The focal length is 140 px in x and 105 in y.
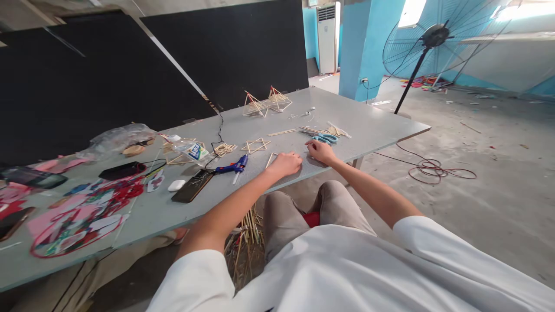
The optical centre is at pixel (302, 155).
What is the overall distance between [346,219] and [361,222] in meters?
0.06

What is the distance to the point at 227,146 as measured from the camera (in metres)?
0.68

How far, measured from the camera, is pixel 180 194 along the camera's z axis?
0.51m

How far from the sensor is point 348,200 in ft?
2.09

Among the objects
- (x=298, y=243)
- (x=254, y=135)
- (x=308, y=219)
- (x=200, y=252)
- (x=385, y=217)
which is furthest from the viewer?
(x=254, y=135)

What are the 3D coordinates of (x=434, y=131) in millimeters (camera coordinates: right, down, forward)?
(1595, -381, 1709)

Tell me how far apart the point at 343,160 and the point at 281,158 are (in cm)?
22.3

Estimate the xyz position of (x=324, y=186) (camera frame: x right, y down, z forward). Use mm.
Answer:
(123, 232, 783)

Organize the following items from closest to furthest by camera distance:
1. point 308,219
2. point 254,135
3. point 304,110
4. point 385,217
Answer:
point 385,217 < point 308,219 < point 254,135 < point 304,110

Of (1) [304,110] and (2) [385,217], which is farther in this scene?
(1) [304,110]

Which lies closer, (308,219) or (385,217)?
(385,217)

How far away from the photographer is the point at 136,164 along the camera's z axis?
64.0 centimetres

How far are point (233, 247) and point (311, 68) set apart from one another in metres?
5.13

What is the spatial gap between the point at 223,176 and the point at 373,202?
520 mm

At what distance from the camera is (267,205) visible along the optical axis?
687mm

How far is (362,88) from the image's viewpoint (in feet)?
7.17

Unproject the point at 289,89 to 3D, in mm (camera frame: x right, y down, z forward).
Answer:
(-104, -706, 1151)

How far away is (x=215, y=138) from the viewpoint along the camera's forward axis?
0.77 meters

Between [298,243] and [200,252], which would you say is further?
[298,243]

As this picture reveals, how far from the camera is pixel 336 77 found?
3646 millimetres

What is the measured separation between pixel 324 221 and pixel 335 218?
52 mm

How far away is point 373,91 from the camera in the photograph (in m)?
2.35

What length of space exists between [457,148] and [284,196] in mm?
1965
